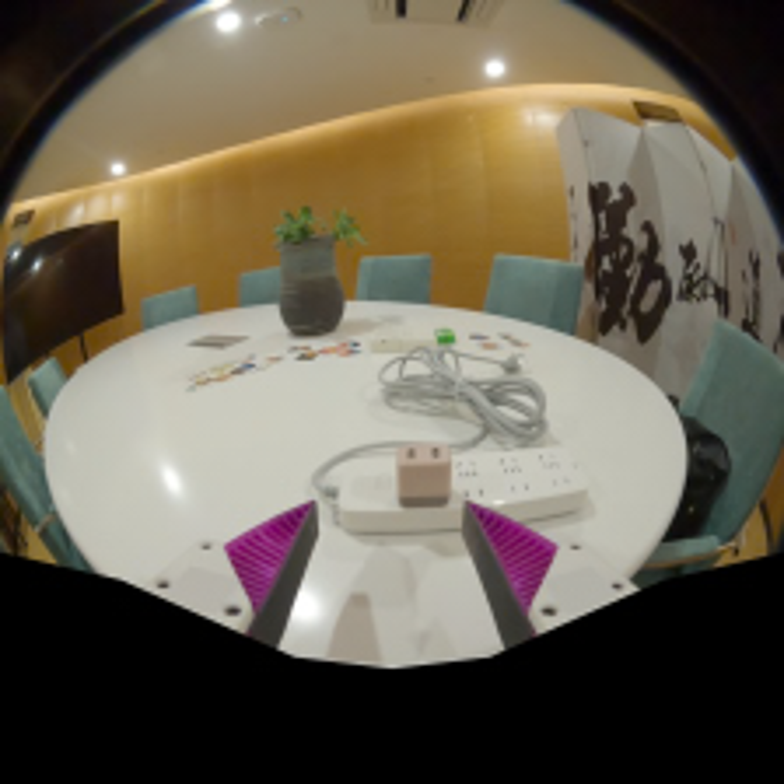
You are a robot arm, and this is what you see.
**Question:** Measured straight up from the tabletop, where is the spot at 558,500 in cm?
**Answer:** 2.3

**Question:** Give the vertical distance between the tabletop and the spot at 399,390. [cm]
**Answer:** 2.7

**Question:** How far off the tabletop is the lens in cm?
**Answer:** 21.4

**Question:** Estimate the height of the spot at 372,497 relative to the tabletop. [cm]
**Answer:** 3.2

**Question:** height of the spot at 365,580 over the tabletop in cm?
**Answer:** 0.0

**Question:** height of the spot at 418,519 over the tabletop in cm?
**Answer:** 2.0

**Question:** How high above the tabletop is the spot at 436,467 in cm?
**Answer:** 7.2

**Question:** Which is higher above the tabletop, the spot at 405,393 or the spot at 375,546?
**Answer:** spot at 405,393

